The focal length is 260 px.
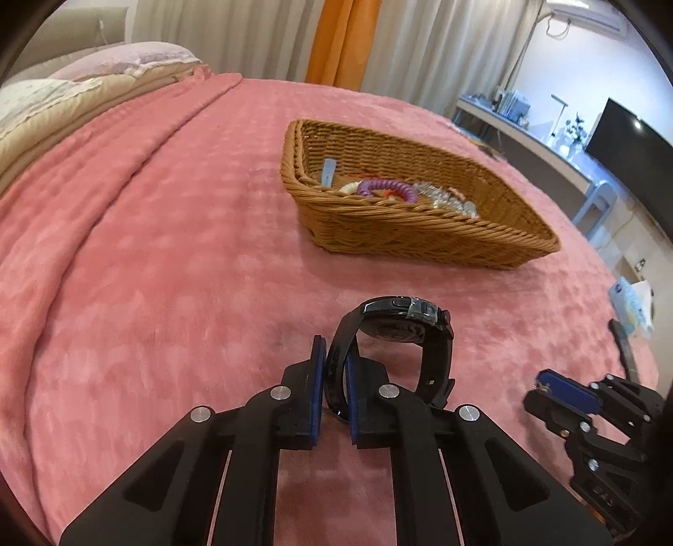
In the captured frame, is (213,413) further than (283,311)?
No

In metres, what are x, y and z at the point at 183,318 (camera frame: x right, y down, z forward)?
(-0.089, 0.024, 0.132)

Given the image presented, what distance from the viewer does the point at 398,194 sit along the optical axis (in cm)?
22.1

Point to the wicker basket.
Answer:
(420, 235)

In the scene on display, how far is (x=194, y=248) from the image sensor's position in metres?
0.168

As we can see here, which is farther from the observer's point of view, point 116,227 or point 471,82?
point 471,82

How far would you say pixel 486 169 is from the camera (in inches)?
11.81

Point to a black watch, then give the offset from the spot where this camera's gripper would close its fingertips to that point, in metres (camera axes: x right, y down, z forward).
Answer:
[399, 323], offset (0.029, -0.014, -0.018)

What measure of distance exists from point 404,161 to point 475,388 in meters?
0.265

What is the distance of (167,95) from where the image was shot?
18.46 inches

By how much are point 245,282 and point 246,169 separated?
0.166m

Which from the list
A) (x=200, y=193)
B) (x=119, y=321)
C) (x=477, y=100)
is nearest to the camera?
(x=119, y=321)

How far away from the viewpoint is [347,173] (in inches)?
11.14

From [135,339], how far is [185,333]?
0.033 metres

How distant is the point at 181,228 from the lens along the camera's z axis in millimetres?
179

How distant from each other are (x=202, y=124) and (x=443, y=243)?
43.3 centimetres

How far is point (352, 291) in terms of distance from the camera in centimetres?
17.6

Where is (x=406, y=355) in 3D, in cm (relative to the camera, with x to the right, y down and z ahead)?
(4.3, 4.7, 15.0)

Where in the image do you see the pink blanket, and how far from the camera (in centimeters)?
[168,251], 16.1 centimeters

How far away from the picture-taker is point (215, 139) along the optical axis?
31.3 centimetres
